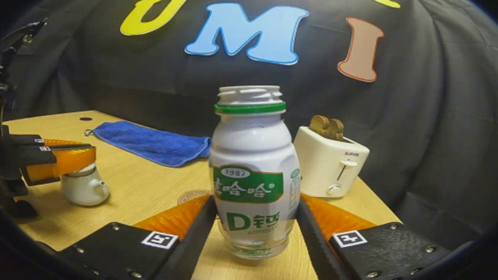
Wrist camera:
the depth move for the bottle to reach the white toaster, relative to the camera, is farther
The bottle sits, compared with the white toaster, to the left in the photo.
